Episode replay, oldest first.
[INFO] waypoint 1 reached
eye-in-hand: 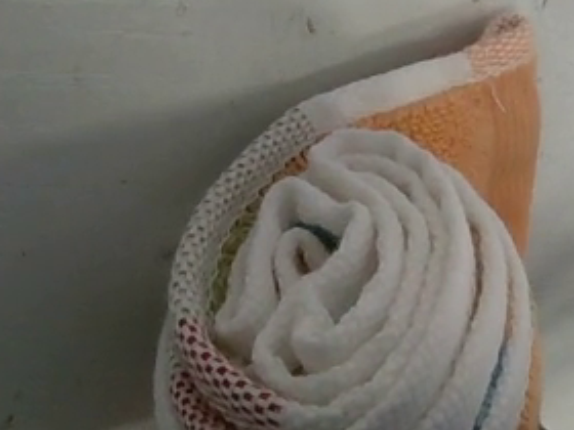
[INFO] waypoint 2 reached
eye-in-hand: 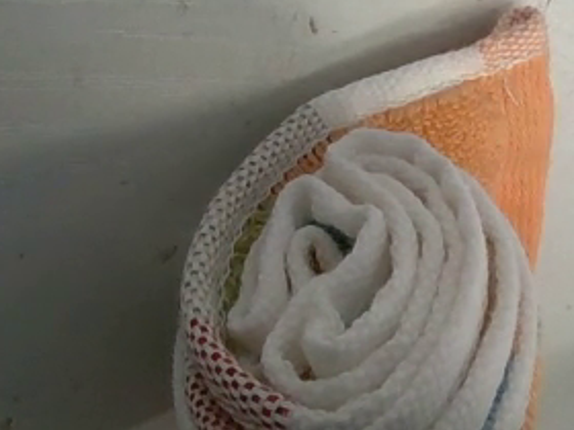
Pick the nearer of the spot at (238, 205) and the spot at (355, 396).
spot at (355, 396)
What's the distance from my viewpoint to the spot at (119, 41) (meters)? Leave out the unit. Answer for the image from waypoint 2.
0.097
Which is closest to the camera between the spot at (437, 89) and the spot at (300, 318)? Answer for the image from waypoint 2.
spot at (300, 318)
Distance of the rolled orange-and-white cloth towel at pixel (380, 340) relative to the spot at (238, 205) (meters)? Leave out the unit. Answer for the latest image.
0.029
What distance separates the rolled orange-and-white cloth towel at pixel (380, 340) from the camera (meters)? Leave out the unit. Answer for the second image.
0.087
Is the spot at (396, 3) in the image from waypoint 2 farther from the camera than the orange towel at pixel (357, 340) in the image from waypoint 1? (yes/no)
Yes
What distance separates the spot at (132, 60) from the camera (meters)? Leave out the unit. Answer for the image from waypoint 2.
0.100
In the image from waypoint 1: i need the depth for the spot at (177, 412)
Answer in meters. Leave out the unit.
0.093
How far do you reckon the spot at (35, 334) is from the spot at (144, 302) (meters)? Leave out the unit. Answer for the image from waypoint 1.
0.017
